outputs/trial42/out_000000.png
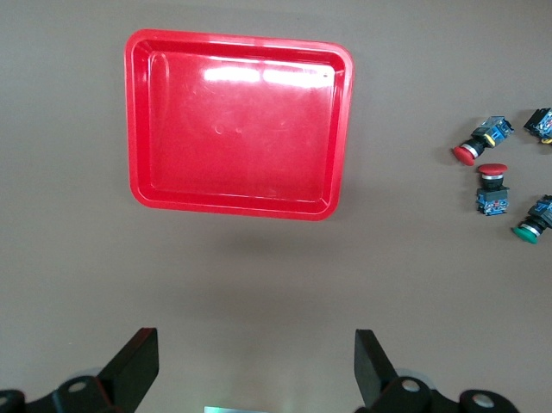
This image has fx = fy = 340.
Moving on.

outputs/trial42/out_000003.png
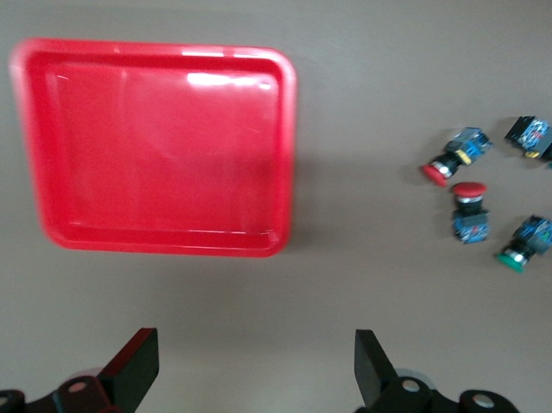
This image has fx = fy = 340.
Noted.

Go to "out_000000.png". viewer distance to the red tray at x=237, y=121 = 52 centimeters.
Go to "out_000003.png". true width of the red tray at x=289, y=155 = 33 centimeters.
